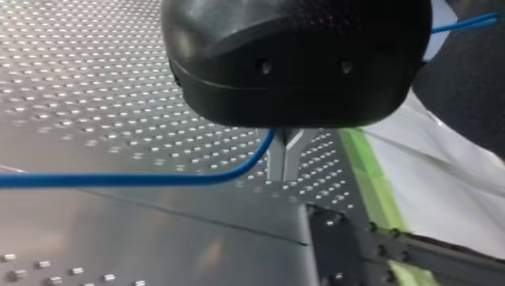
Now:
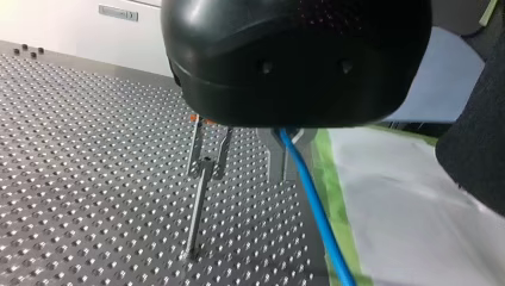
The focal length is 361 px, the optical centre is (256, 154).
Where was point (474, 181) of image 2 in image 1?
[437, 104]
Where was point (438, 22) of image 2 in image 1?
out of view
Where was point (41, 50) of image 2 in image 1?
out of view
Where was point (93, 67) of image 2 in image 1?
out of view
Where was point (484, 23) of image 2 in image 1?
out of view
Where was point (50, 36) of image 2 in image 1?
out of view
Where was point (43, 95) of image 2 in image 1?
out of view
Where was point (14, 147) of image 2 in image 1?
out of view
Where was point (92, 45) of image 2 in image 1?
out of view
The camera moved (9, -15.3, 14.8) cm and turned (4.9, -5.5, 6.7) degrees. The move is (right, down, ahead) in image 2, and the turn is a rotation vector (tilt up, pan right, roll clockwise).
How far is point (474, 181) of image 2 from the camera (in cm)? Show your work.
Same point in image 1: (437, 104)
Lens distortion: small
With the camera's turn undone = (437, 104) rotated by (-4.9, 5.5, -6.7) degrees = (475, 110)
Parallax in y = 110 − 181 = -71 px
Pixels from centre = 110 − 154 = -44 px
Depth = (focal length × move down − pixels from centre × move ahead) ÷ parallax = (361 × (-15.3) − (-44) × 14.8) ÷ (-71) = (-5523.3 − (-651.2)) ÷ (-71) = -4872.1 ÷ (-71) = 68.6 cm
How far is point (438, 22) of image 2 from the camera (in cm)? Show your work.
Same point in image 1: out of view, so can't triangulate
Depth ≈ 115.5 cm
